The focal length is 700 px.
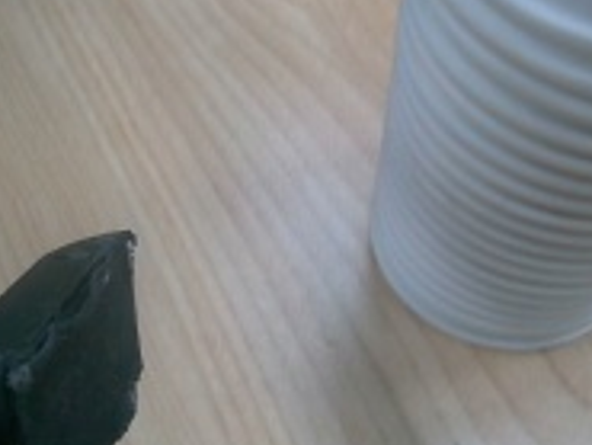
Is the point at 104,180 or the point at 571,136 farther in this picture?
the point at 104,180

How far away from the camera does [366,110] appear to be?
213 mm

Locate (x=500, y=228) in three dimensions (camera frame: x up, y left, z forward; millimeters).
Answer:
(-1, -39, 131)

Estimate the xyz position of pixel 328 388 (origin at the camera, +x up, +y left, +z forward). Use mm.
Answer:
(-40, -8, 168)

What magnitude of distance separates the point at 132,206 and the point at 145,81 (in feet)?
0.151

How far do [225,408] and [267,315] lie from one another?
0.084 ft

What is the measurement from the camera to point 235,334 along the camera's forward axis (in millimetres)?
176

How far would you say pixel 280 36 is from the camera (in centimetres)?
22.9

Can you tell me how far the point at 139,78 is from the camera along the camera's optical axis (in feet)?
0.724

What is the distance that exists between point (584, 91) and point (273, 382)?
0.341 ft

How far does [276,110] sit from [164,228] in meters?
0.051

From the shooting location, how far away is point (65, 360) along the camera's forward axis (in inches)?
2.95

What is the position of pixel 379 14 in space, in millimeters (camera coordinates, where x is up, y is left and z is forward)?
(70, -28, 234)

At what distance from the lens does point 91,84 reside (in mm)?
220

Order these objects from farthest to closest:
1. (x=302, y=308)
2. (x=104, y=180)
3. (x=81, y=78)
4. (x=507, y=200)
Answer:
(x=81, y=78), (x=104, y=180), (x=302, y=308), (x=507, y=200)

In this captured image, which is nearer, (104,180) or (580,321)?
(580,321)

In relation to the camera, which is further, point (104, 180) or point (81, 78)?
point (81, 78)

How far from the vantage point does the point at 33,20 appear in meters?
0.235

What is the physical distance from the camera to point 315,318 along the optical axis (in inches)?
7.01

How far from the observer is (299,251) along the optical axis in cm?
18.8

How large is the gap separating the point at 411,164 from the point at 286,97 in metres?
0.084

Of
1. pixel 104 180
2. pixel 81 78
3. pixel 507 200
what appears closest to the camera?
pixel 507 200

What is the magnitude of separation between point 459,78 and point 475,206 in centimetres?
2.8
